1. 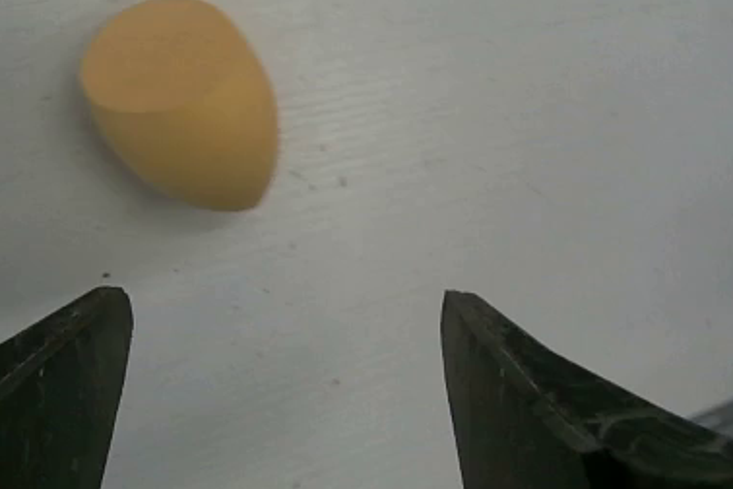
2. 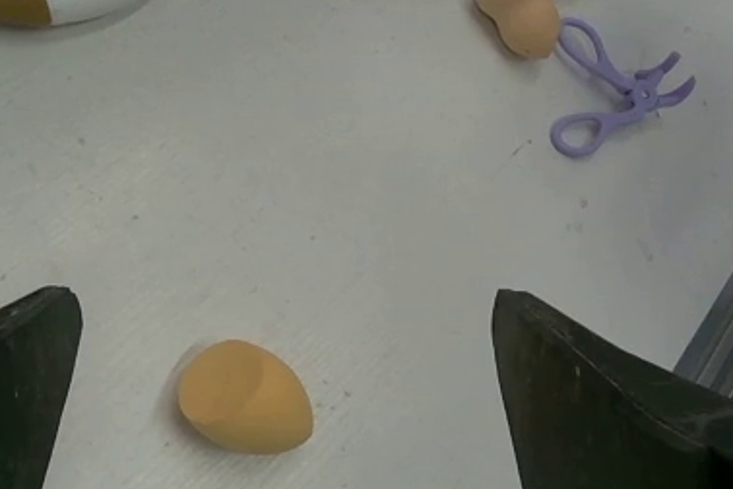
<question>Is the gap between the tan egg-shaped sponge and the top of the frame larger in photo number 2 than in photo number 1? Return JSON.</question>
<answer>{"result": "yes"}</answer>
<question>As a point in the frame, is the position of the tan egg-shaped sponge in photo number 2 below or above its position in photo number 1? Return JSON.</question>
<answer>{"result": "below"}</answer>
